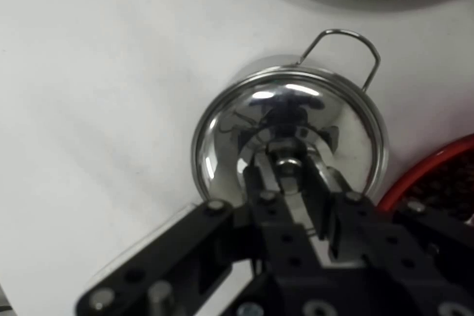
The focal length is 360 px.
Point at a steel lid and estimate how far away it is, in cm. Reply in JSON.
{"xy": [296, 100], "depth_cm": 17.9}
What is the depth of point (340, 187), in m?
0.139
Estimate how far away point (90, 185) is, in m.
0.282
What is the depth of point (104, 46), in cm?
24.2
